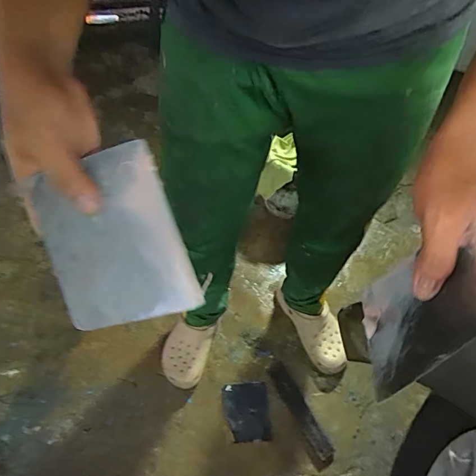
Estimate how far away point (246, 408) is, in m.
0.979
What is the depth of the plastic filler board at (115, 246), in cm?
29.8
